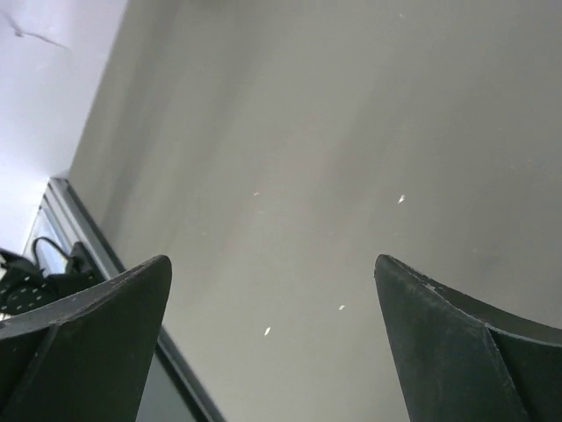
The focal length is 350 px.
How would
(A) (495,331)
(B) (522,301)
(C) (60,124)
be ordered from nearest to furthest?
1. (A) (495,331)
2. (B) (522,301)
3. (C) (60,124)

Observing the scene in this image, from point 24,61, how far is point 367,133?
0.627 meters

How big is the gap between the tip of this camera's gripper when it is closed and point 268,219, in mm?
215

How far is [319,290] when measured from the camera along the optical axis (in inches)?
12.61

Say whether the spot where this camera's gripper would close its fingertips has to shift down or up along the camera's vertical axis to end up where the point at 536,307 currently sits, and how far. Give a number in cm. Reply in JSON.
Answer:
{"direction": "down", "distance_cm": 4.1}

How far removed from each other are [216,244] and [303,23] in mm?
260

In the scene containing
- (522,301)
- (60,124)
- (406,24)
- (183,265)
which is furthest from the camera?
(60,124)

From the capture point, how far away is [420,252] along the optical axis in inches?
10.59

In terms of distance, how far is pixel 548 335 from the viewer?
68mm

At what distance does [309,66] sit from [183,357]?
37.0 centimetres

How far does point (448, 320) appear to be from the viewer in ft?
0.285

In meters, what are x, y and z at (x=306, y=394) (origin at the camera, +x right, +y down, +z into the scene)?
(0.024, 0.168, 0.319)

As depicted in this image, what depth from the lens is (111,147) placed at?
1.904 ft

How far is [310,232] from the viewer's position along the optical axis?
1.087ft

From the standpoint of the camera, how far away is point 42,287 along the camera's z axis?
480 mm

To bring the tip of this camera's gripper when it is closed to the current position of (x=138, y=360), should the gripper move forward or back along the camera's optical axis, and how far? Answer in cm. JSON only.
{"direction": "back", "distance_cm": 3.5}

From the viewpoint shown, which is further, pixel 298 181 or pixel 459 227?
pixel 298 181

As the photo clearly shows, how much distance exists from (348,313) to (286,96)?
0.741ft

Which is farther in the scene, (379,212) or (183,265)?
(183,265)

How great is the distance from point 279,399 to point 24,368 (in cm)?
31.8

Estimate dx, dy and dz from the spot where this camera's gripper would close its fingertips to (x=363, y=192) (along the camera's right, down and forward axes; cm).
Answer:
(7.6, -3.9, 15.3)

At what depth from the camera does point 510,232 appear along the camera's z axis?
234 mm

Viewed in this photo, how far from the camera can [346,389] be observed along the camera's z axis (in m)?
0.296

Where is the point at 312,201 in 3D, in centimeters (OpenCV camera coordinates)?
(3.0, -1.2, 33.3)

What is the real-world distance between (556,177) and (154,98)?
491 millimetres

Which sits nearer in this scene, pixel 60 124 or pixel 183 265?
pixel 183 265

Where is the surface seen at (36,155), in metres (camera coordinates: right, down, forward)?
(-0.493, -0.118, 0.686)
